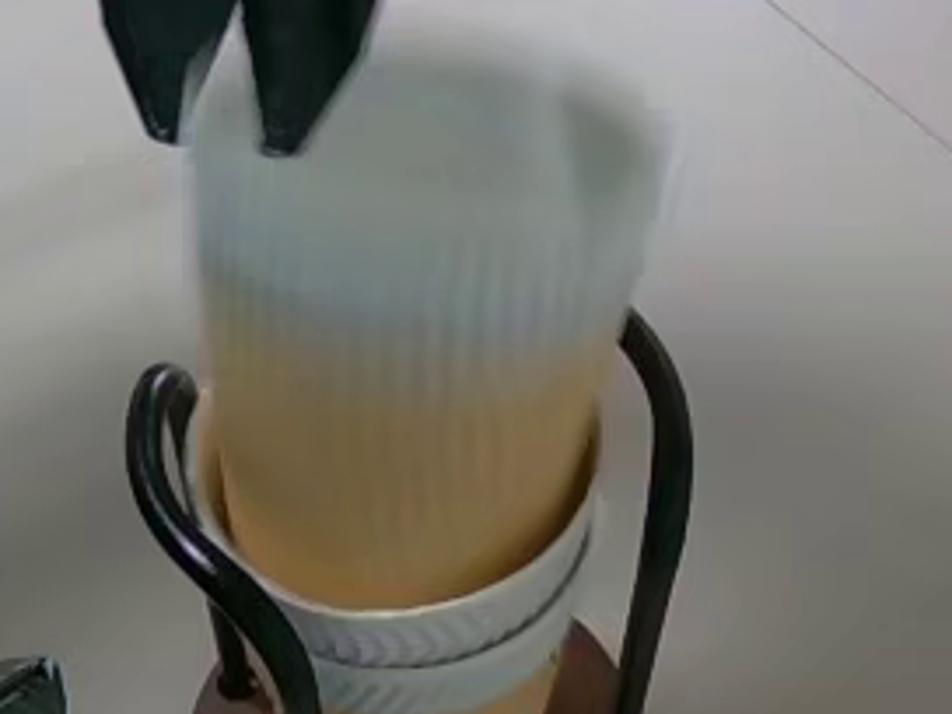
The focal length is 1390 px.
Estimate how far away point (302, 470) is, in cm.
20.4
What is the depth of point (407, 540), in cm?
20.9
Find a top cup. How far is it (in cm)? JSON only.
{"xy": [414, 285], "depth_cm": 17.4}
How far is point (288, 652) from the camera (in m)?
0.20
